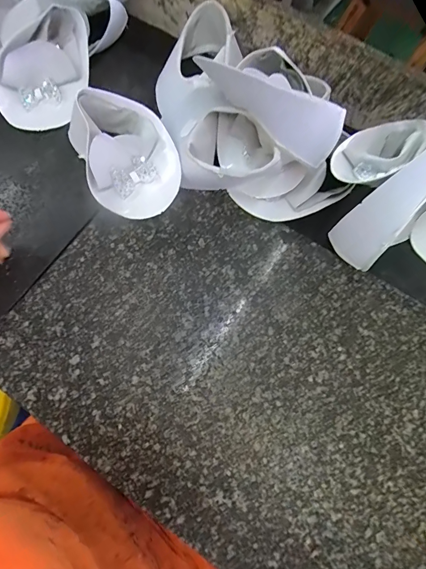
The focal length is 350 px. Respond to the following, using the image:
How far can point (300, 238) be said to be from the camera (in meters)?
0.438

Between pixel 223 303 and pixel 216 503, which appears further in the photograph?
pixel 223 303

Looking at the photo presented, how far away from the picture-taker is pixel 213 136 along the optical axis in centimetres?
44.0

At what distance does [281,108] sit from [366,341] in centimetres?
26.0

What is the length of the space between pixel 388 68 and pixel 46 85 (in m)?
0.423

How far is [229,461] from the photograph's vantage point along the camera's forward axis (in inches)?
13.56

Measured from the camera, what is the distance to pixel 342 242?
41.3 centimetres

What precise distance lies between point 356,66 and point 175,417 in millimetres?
461

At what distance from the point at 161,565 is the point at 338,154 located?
511 millimetres

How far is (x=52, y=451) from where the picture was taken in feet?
1.448

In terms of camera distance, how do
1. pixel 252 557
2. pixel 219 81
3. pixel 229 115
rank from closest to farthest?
pixel 252 557, pixel 219 81, pixel 229 115

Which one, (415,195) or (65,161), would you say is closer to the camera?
(415,195)

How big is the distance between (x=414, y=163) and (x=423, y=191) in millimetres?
28

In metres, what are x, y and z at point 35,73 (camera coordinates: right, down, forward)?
(-0.240, -0.278, 0.449)

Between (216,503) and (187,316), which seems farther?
(187,316)

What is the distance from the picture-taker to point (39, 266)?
39.3 centimetres

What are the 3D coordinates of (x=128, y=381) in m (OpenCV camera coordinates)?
(-0.094, 0.106, 0.358)

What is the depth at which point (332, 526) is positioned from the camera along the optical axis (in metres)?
0.337

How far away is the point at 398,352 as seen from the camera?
404mm

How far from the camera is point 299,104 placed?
0.360 m

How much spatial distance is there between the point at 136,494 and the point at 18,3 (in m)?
0.649

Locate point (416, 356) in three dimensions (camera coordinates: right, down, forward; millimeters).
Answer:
(215, 82, 404)

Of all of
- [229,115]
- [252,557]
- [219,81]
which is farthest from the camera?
[229,115]
